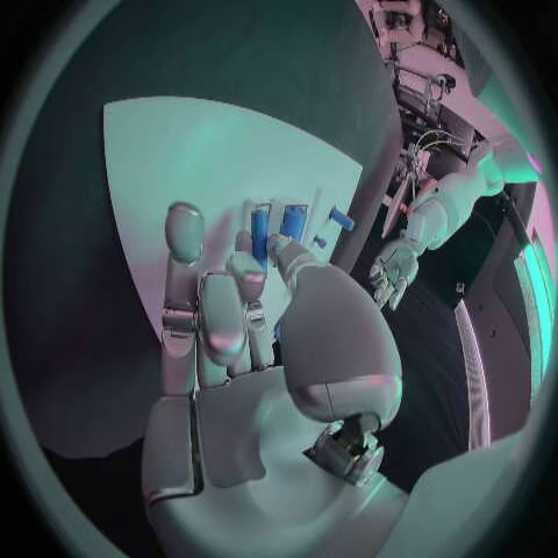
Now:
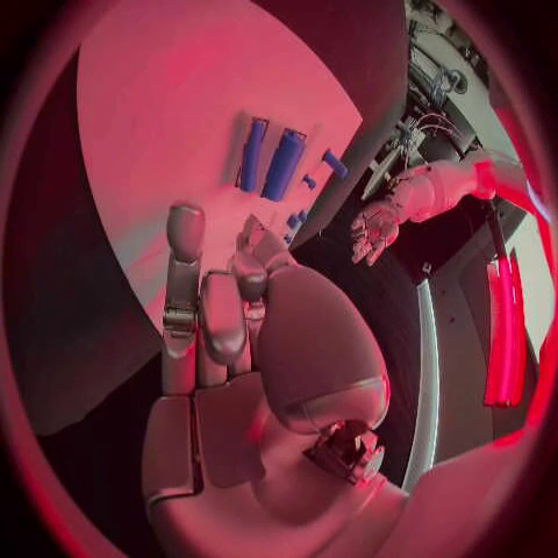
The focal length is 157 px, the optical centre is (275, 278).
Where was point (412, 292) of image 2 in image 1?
[448, 318]
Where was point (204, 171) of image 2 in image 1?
[221, 256]
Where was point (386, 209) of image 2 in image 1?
[402, 246]
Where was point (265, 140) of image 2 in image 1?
[270, 221]
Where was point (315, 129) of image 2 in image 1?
[317, 194]
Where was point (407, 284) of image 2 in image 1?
[442, 311]
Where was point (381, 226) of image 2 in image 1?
[400, 264]
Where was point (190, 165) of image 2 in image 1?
[209, 253]
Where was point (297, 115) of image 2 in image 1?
[296, 189]
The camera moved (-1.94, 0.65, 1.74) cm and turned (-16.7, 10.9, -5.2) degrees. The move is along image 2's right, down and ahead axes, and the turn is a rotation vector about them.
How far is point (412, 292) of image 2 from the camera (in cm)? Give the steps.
Match in image 1: (448, 318)
Lens distortion: too large to triangulate
Estimated depth ≈ 186.7 cm
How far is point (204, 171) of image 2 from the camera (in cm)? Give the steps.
Match in image 1: (221, 256)
Lens distortion: too large to triangulate
Estimated depth ≈ 11.6 cm
